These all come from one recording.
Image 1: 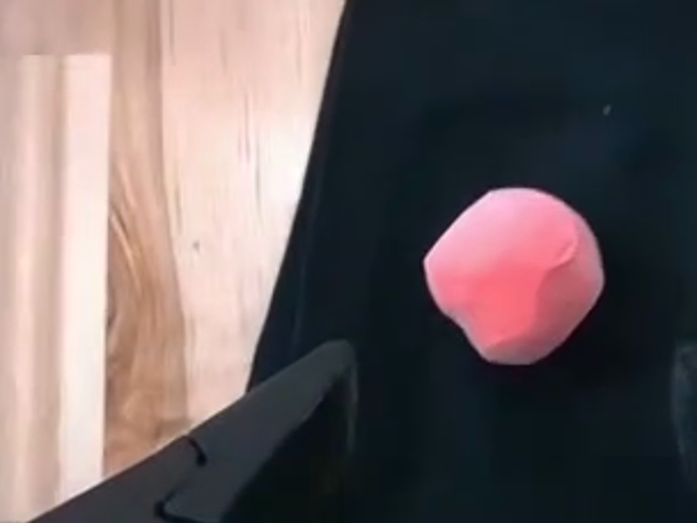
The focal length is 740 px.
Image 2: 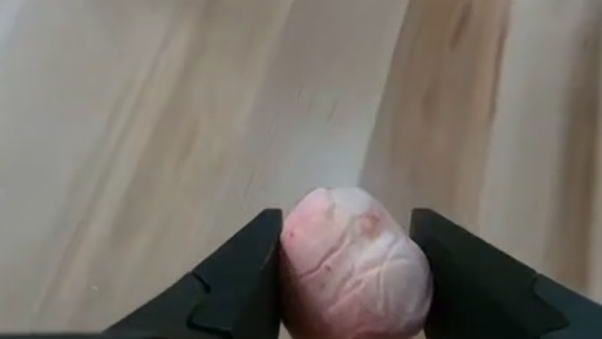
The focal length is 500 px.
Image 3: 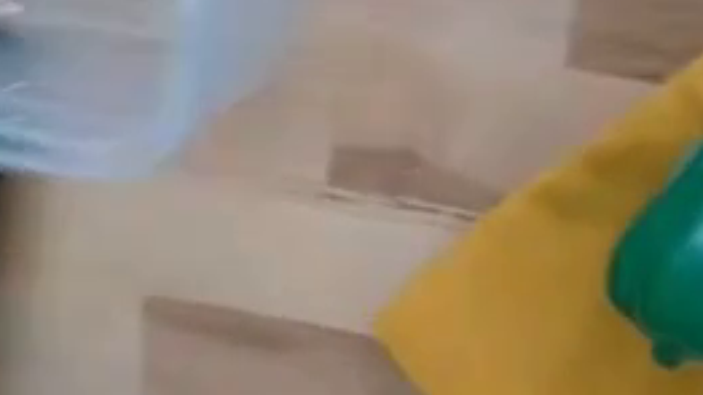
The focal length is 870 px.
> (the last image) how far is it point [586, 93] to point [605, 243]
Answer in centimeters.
4.2 cm
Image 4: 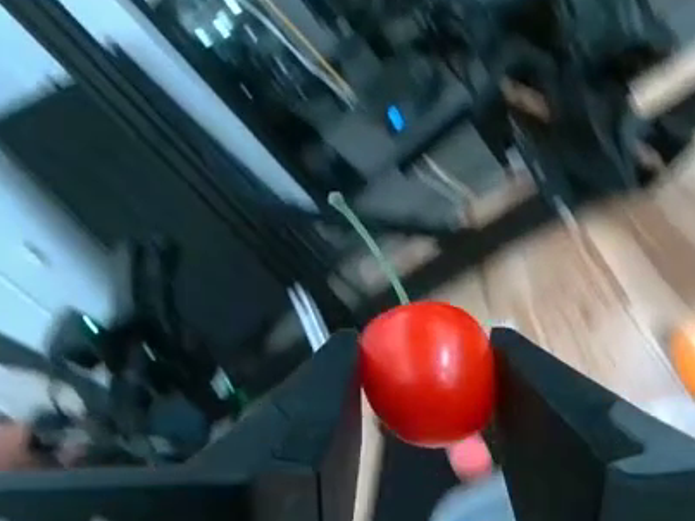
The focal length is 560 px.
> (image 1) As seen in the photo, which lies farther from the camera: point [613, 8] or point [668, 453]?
point [613, 8]
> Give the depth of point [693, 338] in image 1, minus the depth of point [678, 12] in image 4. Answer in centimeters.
-276.1 cm
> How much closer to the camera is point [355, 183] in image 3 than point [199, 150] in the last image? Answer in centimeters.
37.1 cm
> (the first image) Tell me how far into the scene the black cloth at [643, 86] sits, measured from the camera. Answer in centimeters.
16.7 cm
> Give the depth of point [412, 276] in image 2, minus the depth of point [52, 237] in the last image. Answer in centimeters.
-293.9 cm
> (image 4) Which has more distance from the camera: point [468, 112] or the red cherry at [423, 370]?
point [468, 112]
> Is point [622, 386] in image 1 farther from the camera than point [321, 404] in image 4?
yes
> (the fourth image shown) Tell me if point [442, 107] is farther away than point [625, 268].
yes
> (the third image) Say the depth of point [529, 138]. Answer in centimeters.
24.6 cm
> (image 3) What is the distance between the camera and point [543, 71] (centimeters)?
24.2 cm
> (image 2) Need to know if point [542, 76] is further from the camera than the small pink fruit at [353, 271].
yes
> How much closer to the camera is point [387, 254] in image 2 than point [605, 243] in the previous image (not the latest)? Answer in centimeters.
15.0 cm
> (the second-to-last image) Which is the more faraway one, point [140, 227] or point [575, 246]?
point [140, 227]
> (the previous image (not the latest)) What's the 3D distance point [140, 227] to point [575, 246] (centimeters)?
13.5 cm
